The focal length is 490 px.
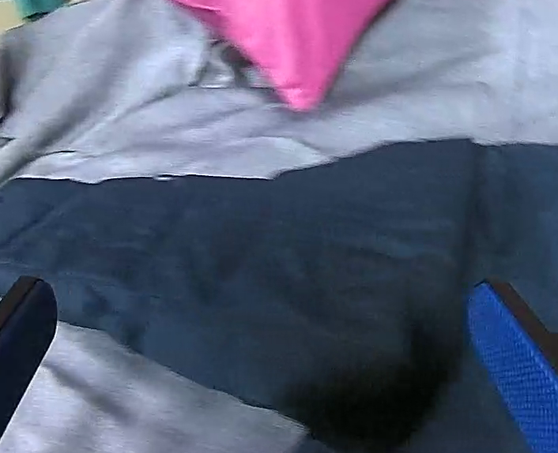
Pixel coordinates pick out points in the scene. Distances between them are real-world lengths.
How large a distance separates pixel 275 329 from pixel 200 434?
0.275ft

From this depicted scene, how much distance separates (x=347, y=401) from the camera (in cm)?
16.1

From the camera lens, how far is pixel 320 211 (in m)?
0.236

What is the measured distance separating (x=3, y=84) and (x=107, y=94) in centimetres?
11.3

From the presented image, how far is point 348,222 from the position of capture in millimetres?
224

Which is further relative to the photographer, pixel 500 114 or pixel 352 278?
pixel 500 114

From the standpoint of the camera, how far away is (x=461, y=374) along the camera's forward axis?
0.205 m

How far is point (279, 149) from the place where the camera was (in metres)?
0.360

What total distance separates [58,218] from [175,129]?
0.488 feet

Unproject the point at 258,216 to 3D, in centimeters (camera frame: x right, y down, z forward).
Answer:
(-1.0, -0.5, 24.7)

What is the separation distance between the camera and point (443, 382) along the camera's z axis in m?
0.197

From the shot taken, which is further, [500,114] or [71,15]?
[71,15]

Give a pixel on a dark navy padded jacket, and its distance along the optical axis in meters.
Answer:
(338, 254), 0.207 meters

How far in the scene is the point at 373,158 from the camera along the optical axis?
0.841ft

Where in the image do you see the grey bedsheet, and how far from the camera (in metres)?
(495, 57), 0.412 metres

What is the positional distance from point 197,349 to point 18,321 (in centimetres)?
9.4

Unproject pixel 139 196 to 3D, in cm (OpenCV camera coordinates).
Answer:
(-8.8, -1.8, 29.9)

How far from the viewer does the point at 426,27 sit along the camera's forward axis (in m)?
0.433
